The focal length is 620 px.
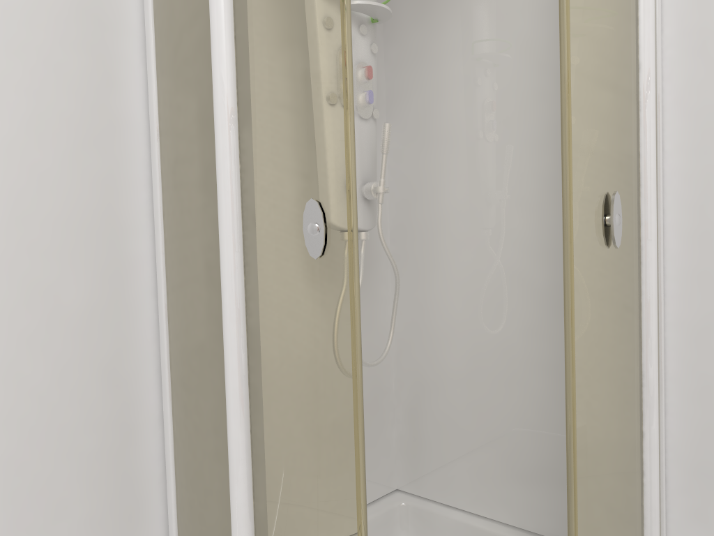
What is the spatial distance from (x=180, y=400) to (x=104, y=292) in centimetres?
29

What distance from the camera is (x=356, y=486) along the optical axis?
1.13 m

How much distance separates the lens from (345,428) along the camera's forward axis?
3.72 ft

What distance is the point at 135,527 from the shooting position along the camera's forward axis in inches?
56.5

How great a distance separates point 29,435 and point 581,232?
117 cm

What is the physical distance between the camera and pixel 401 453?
2.09 m

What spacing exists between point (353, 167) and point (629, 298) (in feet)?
2.08

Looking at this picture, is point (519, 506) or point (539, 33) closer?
point (539, 33)

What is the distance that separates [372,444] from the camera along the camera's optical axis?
2.02 metres

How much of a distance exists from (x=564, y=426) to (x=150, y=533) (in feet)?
3.60

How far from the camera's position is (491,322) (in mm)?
1829

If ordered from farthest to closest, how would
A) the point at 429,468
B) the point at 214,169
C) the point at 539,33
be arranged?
the point at 429,468 > the point at 539,33 > the point at 214,169

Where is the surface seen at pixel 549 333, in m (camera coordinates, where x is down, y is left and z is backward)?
(0.18, -0.53, -1.71)

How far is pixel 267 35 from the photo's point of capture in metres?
1.14

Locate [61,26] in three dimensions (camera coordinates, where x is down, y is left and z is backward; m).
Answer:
(-0.51, 0.62, -1.30)

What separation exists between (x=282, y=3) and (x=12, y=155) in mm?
617

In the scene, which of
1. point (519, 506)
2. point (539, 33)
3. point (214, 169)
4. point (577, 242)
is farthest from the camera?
point (519, 506)

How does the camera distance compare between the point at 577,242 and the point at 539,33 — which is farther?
the point at 539,33

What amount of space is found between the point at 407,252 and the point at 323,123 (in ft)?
3.16

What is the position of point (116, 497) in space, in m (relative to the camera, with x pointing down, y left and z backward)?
(0.52, 0.55, -1.40)

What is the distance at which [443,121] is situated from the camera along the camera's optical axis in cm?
191

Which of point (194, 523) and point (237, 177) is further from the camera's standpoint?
point (194, 523)

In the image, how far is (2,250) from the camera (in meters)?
1.22
